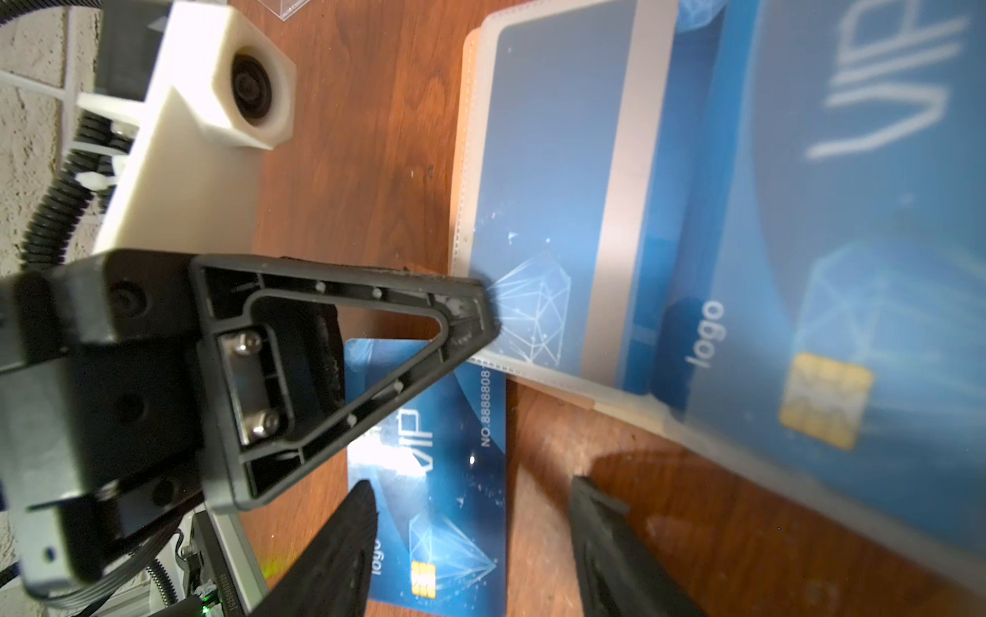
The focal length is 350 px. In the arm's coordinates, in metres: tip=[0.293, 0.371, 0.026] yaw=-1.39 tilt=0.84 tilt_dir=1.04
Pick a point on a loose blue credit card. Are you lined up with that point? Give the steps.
Loose blue credit card: pixel (448, 479)
Where the gripper would land, going straight down: (506, 483)
Offset right in the picture ≈ -0.019 m
Offset up in the picture ≈ -0.003 m
Picture right, in the arm's axes = (cos(yaw), sin(yaw)) = (cos(-1.39), sin(-1.39)) = (0.180, -0.984)
Picture up, in the arm's axes = (-sin(yaw), cos(yaw)) = (0.984, 0.180)
Move = offset right × picture right + offset up × picture up = -0.019 × (0.180, -0.984) + (-0.003) × (0.984, 0.180) = (-0.006, 0.018) m
New position = tip + move = (0.293, 0.371) + (-0.006, 0.018) = (0.287, 0.389) m
Distance to move = √((-0.006)² + 0.018²) = 0.019 m
Lined up (within 0.02 m)? 0.019 < 0.02, so yes
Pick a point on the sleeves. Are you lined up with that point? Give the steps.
Sleeves: pixel (554, 175)
Where the gripper would land, going straight down: (506, 483)
Offset right in the picture ≈ 0.021 m
Offset up in the picture ≈ 0.081 m
Picture right, in the arm's axes = (cos(yaw), sin(yaw)) = (cos(-1.39), sin(-1.39)) = (0.180, -0.984)
Picture up, in the arm's axes = (-sin(yaw), cos(yaw)) = (0.984, 0.180)
Move = offset right × picture right + offset up × picture up = 0.021 × (0.180, -0.984) + 0.081 × (0.984, 0.180) = (0.083, -0.006) m
New position = tip + move = (0.293, 0.371) + (0.083, -0.006) = (0.376, 0.365) m
Distance to move = √(0.083² + (-0.006)²) = 0.083 m
Lined up (within 0.02 m)? 0.083 ≥ 0.02, so no
